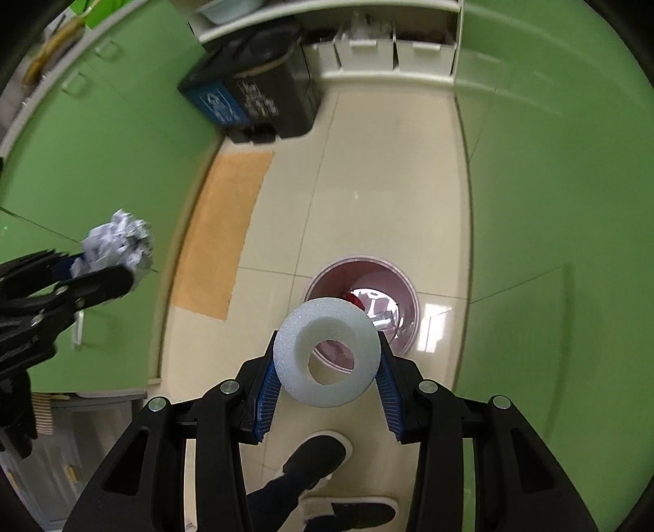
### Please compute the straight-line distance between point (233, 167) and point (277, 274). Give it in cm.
47.7 centimeters.

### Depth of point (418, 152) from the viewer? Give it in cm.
68.0 centimeters.

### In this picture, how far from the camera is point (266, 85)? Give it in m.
0.552 meters.

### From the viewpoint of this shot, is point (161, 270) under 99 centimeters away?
Yes.

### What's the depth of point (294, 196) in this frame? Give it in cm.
73.8 centimeters.

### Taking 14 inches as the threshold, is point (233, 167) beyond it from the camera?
Yes.

